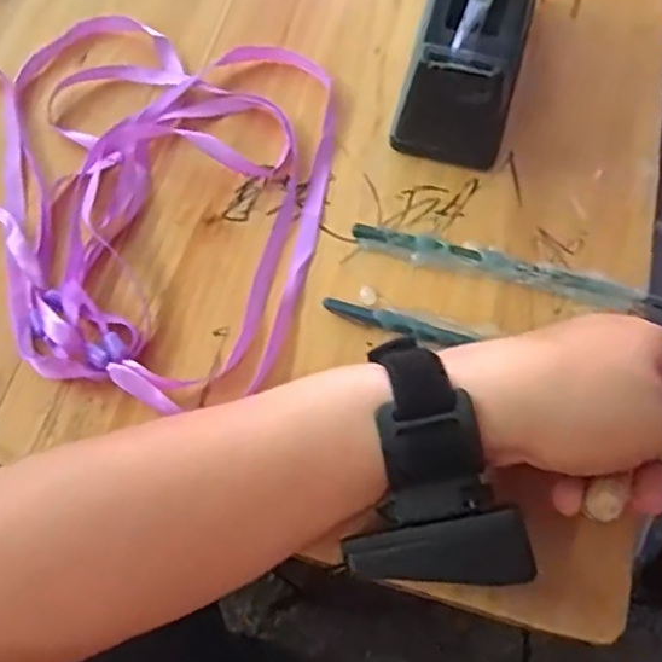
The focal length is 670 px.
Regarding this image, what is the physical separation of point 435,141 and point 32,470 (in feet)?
0.86

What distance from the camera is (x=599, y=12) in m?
0.43

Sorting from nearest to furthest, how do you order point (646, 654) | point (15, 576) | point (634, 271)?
point (15, 576) < point (634, 271) < point (646, 654)

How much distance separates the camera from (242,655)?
37.82 inches

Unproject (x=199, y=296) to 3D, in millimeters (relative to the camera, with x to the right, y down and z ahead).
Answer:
(-69, -19, 349)

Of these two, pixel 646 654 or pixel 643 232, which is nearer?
pixel 643 232

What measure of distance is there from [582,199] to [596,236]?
0.078 feet

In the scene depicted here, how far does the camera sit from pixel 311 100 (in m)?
0.40

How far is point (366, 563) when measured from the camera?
26.8 centimetres

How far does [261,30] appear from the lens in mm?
428

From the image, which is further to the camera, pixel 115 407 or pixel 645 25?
pixel 645 25

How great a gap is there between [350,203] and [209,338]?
0.11 metres

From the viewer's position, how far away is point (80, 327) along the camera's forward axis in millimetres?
329

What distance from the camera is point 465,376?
0.25 meters

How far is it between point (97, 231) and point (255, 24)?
0.600 ft

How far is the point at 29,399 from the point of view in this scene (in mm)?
327

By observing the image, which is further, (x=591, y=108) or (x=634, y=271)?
(x=591, y=108)

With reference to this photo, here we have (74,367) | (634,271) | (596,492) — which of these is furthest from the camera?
(634,271)

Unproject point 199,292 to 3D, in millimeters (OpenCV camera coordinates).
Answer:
(-69, -21, 350)

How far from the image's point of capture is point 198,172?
14.87 inches

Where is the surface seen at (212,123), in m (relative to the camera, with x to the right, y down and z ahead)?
(-0.072, -0.124, 0.394)

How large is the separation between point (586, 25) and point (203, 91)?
0.25m

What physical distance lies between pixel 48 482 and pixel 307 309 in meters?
0.15
